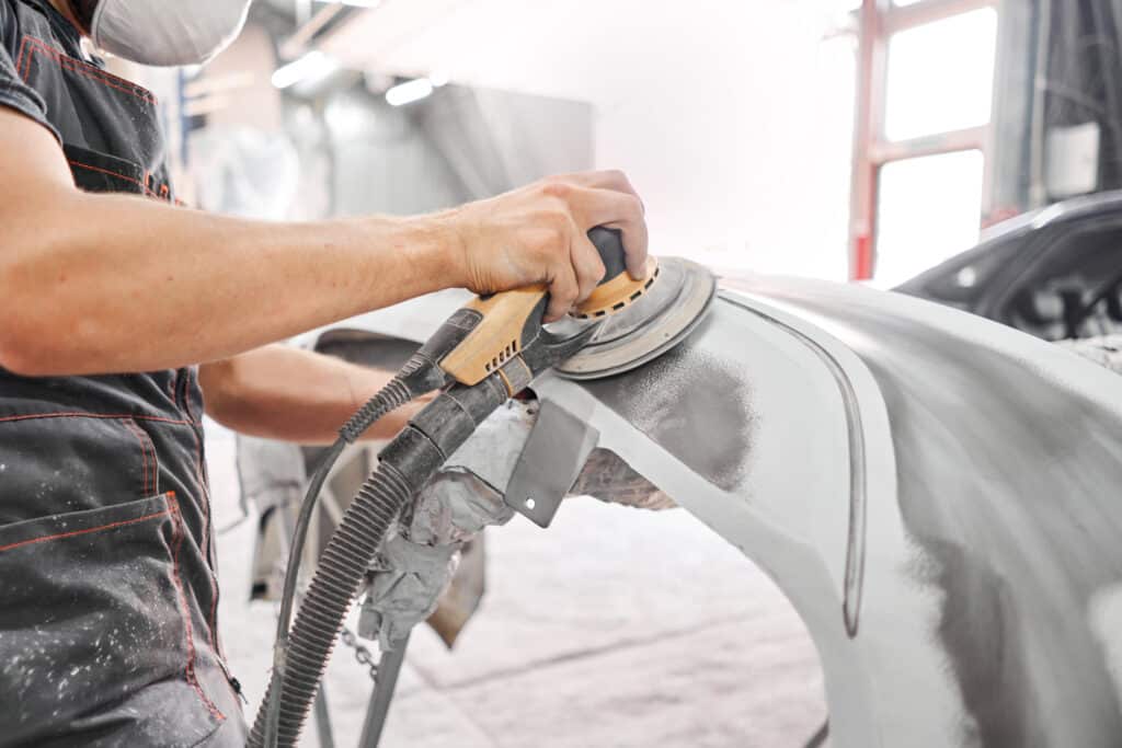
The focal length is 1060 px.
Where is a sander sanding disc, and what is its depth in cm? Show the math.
Location: (647, 323)
Opposite edges: (569, 378), (711, 273)
Size in the image = sqrt((711 - 569)^2 + (378 - 273)^2) = 177 px
True size: about 14.5 cm
Depth = focal length * true size / size in the image = 1060 * 14.5 / 177 = 86.8 cm
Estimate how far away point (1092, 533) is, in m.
0.746
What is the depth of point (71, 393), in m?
0.836
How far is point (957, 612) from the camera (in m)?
0.693
